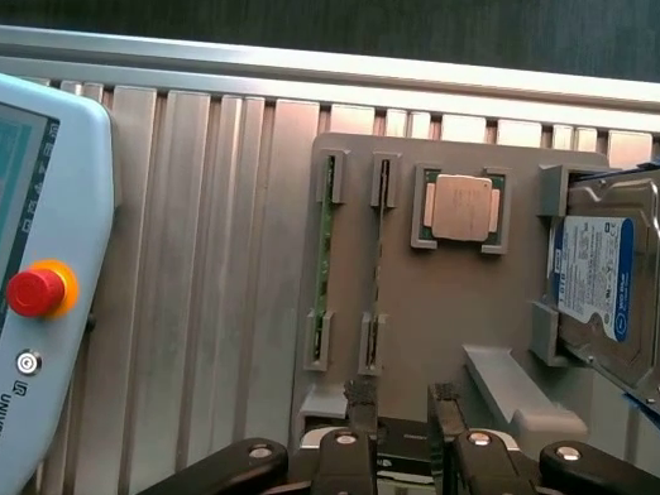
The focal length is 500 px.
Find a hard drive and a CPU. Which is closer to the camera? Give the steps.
Hard drive: at (608, 287), depth ≈ 24.8 cm
CPU: at (463, 208), depth ≈ 33.4 cm
Depths: 24.8 < 33.4
Closer: hard drive
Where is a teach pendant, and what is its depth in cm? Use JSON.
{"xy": [27, 274], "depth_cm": 29.8}
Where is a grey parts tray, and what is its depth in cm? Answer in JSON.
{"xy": [412, 325], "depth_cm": 34.5}
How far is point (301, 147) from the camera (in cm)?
35.6
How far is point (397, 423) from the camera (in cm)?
31.5
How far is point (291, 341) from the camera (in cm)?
35.3
